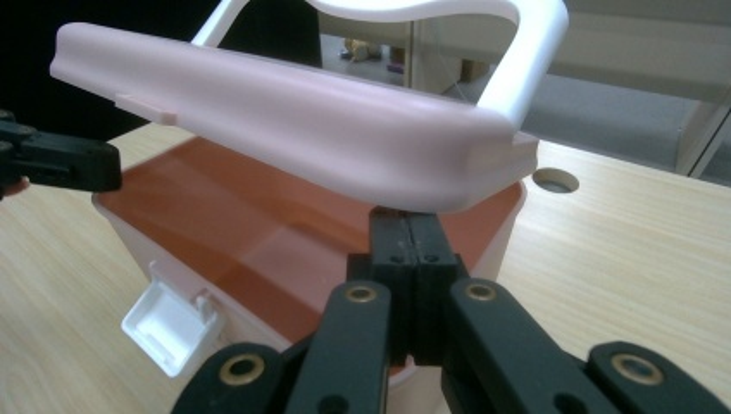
The distance between the lens and the point at [326, 149] is 10 cm.
The depth gap between the point at [526, 345] and the farther point at [681, 323] is 23 cm.
Of the point at [171, 275] and the point at [569, 164], the shallower in depth is the point at [171, 275].
From the viewpoint of this photo, the point at [614, 219] is 38 cm away.
The camera's distance to the point at [354, 152] comes out to 9 cm.
